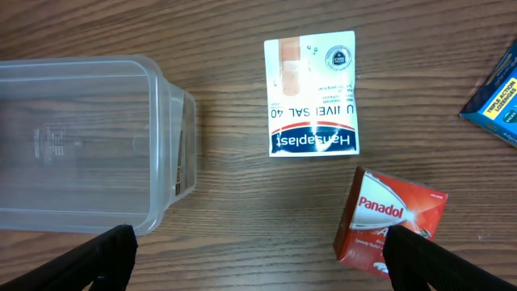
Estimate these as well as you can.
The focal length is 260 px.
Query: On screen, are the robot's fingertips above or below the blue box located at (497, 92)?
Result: In the picture, the robot's fingertips are below the blue box located at (497, 92).
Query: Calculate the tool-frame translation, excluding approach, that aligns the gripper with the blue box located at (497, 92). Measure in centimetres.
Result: To line the gripper up with the blue box located at (497, 92) in its own frame, it should move 19.5cm to the right and 2.2cm up.
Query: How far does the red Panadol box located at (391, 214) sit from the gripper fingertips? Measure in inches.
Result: About 7.1in from the red Panadol box located at (391, 214).
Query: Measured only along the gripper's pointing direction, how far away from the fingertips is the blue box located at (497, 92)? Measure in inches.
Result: Close to 5.5in.
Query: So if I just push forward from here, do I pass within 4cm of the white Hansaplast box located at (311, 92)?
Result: No.
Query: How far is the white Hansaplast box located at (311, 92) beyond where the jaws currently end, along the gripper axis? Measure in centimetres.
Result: Roughly 15.6cm.
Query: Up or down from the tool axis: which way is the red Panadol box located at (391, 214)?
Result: For pointing at the red Panadol box located at (391, 214), the required vertical shift in the gripper's own frame is down.
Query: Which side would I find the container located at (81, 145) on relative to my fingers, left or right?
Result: Left, that's it.
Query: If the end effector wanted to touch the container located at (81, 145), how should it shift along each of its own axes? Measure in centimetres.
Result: In gripper coordinates, the offset from the fingertips to the container located at (81, 145) is 21.2cm to the left, 6.0cm down and 21.0cm forward.
